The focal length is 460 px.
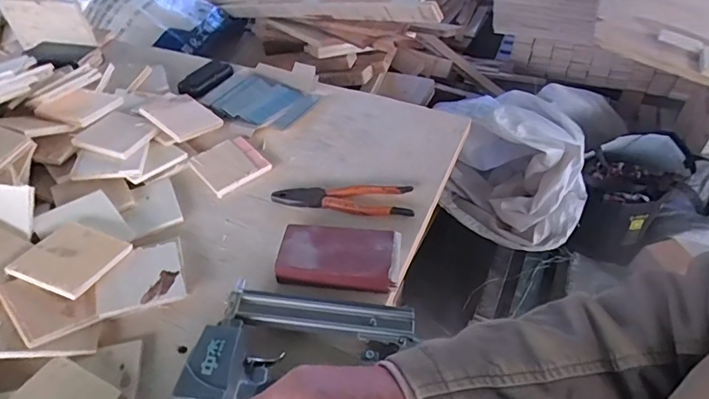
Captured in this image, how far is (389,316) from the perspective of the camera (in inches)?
20.32

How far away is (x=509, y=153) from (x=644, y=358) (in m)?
0.97

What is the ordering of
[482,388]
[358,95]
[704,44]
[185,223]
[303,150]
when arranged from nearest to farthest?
[482,388], [185,223], [303,150], [358,95], [704,44]

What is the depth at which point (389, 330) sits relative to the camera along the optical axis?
50.2 centimetres

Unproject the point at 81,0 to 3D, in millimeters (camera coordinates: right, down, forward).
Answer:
(-790, -577, 1343)

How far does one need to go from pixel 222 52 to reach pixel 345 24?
561 mm

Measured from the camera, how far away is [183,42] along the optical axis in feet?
4.60

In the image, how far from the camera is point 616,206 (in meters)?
1.07

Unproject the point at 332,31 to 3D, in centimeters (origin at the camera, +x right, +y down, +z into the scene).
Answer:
(-5.7, -43.1, 118.6)

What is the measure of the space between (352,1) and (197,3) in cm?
76.0

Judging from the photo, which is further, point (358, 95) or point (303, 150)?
point (358, 95)

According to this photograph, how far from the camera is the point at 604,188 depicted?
3.591 feet

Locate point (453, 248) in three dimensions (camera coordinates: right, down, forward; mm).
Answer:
(265, 132, 1243)

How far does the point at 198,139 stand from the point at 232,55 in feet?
2.88

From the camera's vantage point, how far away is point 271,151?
749 millimetres

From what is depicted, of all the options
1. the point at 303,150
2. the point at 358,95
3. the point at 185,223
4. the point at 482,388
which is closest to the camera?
the point at 482,388

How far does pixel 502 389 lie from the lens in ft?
0.93

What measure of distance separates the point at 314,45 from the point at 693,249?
1.02m

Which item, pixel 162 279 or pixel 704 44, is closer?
pixel 162 279

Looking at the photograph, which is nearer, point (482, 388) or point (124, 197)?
point (482, 388)

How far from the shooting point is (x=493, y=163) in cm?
125.1

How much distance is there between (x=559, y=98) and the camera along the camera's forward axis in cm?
125.6

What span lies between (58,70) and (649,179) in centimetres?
129.6
